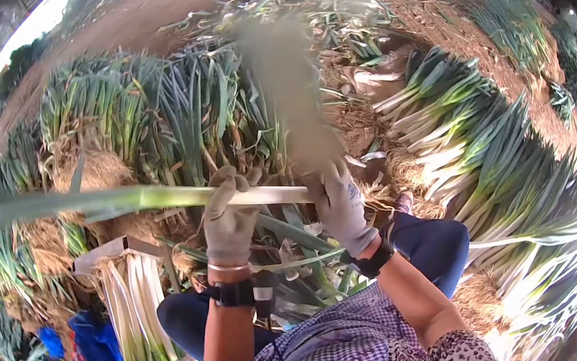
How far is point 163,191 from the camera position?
11.41 inches

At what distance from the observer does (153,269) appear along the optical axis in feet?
1.996

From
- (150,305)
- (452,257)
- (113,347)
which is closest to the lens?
(452,257)

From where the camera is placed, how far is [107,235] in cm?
70.5

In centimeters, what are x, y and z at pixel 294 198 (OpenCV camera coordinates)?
(0.9, 2.7, 36.4)

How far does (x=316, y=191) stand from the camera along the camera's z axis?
1.148ft

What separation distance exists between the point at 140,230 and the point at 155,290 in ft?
0.949

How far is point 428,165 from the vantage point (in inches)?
35.09

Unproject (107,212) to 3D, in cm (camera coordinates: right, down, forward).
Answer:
(-31.3, 5.0, 32.3)

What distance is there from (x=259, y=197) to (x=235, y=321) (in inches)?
7.23

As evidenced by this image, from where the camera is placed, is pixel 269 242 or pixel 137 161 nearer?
pixel 269 242

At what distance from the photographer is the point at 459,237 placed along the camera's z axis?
42.5 cm

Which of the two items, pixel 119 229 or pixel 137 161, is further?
pixel 137 161

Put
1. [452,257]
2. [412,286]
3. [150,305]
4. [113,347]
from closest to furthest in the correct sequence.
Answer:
[412,286] < [452,257] < [150,305] < [113,347]

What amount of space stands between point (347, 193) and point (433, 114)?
0.909m

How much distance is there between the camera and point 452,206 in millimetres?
841

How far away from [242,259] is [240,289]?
45 millimetres

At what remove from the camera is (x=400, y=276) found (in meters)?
0.298

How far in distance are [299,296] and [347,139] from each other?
2.172ft

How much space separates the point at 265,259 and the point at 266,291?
410mm

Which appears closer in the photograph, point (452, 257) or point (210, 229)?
point (210, 229)

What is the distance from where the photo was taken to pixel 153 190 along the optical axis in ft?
0.927

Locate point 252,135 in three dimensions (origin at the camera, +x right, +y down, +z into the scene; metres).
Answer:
(-0.150, -0.187, 0.963)
